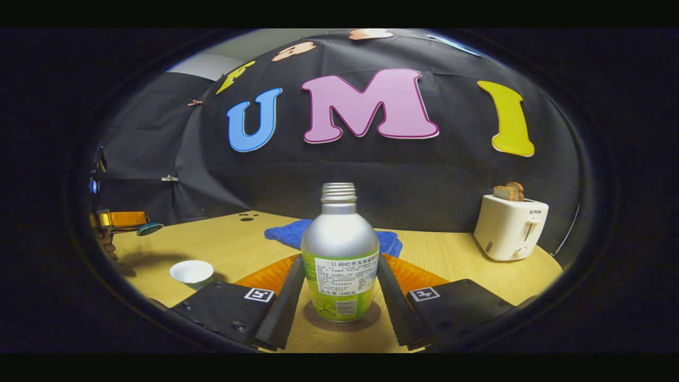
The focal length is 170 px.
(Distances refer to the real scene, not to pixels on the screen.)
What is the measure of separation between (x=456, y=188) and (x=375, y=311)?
1.320ft

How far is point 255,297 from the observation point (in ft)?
0.230

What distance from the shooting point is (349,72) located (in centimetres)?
37.4

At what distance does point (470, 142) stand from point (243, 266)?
0.646 meters

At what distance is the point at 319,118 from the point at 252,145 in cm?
28.1

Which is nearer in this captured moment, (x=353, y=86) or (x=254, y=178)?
(x=353, y=86)

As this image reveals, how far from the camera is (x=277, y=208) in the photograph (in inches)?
24.90

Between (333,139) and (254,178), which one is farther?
(254,178)

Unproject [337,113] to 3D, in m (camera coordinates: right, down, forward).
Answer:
(-0.010, -0.264, 0.431)

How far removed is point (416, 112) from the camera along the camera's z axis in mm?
358

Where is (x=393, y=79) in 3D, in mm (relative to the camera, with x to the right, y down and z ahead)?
(145, -362, 343)

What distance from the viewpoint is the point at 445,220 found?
43.4cm

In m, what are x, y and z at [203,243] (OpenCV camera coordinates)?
(-0.418, 0.167, 0.366)

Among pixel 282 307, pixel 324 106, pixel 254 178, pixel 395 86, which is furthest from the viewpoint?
pixel 254 178

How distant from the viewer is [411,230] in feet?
1.607

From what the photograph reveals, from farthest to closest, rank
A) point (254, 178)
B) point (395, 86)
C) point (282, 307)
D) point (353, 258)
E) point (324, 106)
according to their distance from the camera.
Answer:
1. point (254, 178)
2. point (324, 106)
3. point (395, 86)
4. point (353, 258)
5. point (282, 307)

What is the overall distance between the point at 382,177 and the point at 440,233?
27.3cm

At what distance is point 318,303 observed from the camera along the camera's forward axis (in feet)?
0.482

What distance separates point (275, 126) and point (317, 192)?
0.986ft

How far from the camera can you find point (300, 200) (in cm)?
58.1

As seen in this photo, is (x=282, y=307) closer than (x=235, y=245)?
Yes

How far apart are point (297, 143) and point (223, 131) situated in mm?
422

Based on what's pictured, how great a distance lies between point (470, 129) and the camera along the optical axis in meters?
0.316
